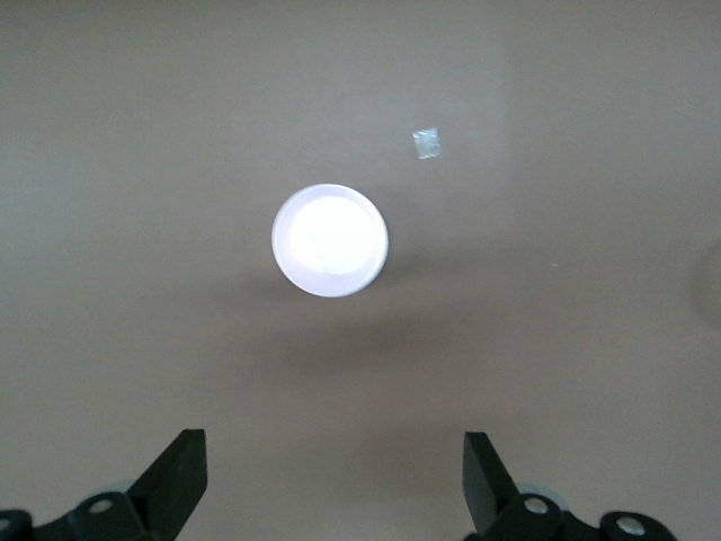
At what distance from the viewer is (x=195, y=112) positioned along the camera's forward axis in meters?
0.47

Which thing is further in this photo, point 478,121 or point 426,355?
point 426,355

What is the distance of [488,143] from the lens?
477 millimetres

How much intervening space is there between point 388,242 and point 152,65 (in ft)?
1.04

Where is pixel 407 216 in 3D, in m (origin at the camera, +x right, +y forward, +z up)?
(0.049, 0.494, 0.066)

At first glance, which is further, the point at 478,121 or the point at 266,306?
the point at 266,306

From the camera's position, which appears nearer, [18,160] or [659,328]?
[18,160]

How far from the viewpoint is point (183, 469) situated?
13.1 centimetres

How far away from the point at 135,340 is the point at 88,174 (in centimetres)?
19.9

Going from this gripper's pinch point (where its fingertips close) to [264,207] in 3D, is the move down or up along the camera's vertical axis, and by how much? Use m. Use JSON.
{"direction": "up", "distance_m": 0.138}

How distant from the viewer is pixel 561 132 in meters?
0.47

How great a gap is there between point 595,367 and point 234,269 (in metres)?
0.45

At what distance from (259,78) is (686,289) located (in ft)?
1.78

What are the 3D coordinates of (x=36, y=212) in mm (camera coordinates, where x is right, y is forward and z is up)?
(-373, 492, 72)

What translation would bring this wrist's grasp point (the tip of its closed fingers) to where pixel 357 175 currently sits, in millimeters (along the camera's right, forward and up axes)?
(3, 320, 173)

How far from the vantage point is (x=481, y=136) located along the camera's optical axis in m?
0.48

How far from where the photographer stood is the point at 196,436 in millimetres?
143

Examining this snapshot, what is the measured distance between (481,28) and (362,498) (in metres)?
0.57

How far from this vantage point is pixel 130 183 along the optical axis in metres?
0.48

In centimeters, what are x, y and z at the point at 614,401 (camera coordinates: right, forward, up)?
(31.2, 54.0, -15.7)

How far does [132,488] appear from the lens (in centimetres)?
11.5

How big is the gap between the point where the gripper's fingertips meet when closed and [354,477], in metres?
0.44

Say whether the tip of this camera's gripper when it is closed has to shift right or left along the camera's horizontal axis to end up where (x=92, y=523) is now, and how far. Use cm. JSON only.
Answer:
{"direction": "left", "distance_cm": 5.0}

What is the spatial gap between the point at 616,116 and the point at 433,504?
51.6 centimetres

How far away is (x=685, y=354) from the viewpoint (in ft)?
1.73
